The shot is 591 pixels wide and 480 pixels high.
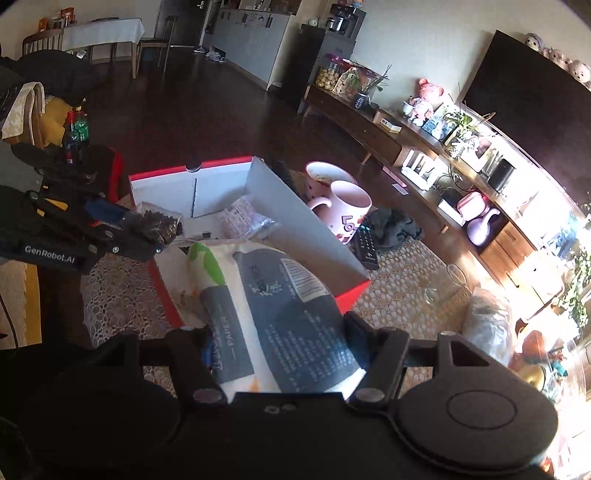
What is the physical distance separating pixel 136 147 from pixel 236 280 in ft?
5.740

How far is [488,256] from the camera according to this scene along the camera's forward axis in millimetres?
1294

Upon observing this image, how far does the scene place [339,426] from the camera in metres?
0.048

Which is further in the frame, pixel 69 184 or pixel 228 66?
pixel 228 66

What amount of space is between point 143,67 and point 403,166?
3.412 m

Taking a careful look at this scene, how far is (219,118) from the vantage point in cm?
196.4

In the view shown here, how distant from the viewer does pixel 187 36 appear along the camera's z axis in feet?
11.790

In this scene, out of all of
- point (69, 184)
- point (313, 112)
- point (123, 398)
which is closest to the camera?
point (123, 398)

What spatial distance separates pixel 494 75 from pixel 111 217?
6.767ft

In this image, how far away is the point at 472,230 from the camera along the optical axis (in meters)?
1.400

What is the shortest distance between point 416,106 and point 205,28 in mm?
4432

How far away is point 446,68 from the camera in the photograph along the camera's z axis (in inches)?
56.18

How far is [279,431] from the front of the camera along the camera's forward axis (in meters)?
0.047

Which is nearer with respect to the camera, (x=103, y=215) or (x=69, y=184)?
(x=69, y=184)

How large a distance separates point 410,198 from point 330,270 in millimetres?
1810

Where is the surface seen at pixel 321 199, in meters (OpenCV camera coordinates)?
(0.054, -0.089, 0.458)

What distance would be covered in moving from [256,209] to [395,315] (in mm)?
297

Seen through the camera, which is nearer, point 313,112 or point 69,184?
point 69,184

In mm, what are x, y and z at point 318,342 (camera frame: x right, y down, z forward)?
(12, 39, 116)

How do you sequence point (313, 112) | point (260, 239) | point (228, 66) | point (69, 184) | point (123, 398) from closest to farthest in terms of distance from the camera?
point (123, 398), point (69, 184), point (260, 239), point (313, 112), point (228, 66)

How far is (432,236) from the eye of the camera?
166.6cm

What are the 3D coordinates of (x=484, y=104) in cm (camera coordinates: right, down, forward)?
(126.2, -96.0, 126.4)

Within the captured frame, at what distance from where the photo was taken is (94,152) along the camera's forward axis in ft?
3.317
